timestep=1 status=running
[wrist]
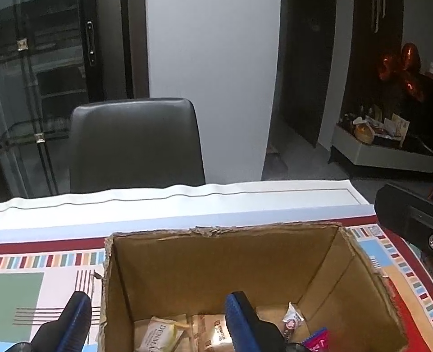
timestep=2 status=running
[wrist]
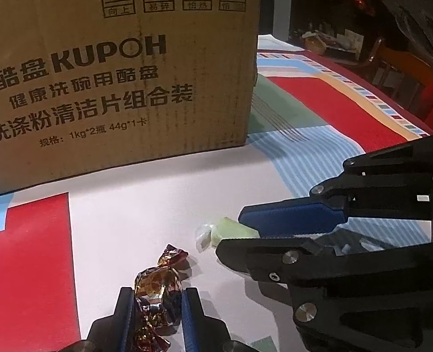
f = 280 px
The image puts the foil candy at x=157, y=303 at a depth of 10.1 centimeters.
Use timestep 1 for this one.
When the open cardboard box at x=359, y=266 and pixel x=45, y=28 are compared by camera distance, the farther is pixel x=45, y=28.
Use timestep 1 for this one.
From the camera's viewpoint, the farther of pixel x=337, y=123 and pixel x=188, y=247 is pixel x=337, y=123.
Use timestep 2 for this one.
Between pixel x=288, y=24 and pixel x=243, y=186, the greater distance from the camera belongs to pixel x=288, y=24.
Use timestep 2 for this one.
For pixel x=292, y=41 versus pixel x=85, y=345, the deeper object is pixel x=292, y=41.
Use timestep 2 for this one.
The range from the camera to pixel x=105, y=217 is 15.3 centimeters.
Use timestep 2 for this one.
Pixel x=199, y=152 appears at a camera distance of 20.8 centimeters.
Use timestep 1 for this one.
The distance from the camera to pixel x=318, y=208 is 55.5 centimeters.
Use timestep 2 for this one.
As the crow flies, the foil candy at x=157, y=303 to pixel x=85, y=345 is 3.9 centimeters.
